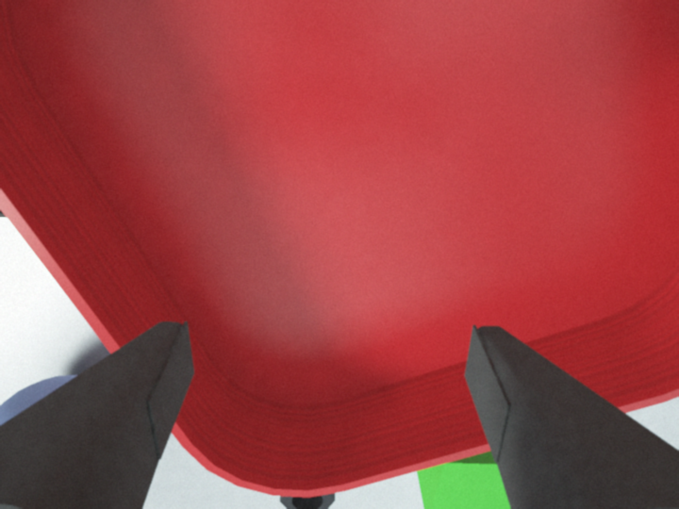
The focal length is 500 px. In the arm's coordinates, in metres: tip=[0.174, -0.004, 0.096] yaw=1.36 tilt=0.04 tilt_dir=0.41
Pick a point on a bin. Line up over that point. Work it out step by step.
Bin: pixel (352, 207)
Spot straight below the gripper: (327, 203)
Error right in the image ≈ 0.010 m
Error up in the image ≈ -0.002 m
Image right, in the arm's axes = (cos(yaw), sin(yaw)) = (cos(1.36), sin(1.36)) = (0.209, 0.978)
Image up, in the arm's axes = (-sin(yaw), cos(yaw)) = (-0.978, 0.209)
Move = error right · image right + error up · image up = 0.010 · (0.209, 0.978) + (-0.002) · (-0.978, 0.209) = (0.004, 0.009) m
Target = tip + move = (0.174, -0.004) + (0.004, 0.009) = (0.178, 0.005) m
Length of the move = √(0.004² + 0.009²) = 0.010 m
Lined up before moving (within 0.02 m)? 0.010 < 0.02, so yes
